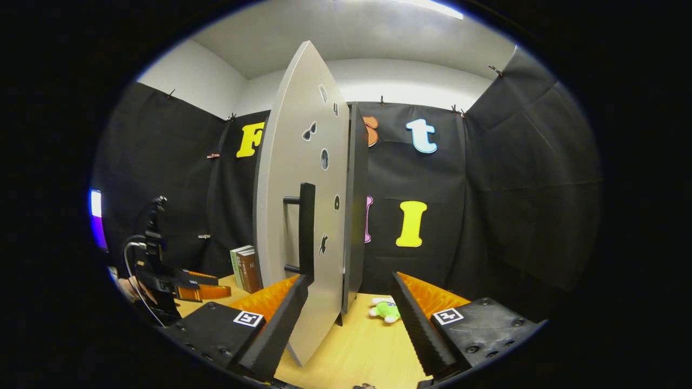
The distance from the camera to the point at [397, 73] is 43 inches.
The distance from the camera to the point at [395, 214] is 39 inches.
The distance from the camera to the point at [292, 151] is 9 inches.
The distance from the camera to the door near [303, 216] is 7 inches.
The distance from the camera to the point at [228, 133] is 45 inches.
The distance from the camera to the point at [291, 72] is 7 inches.
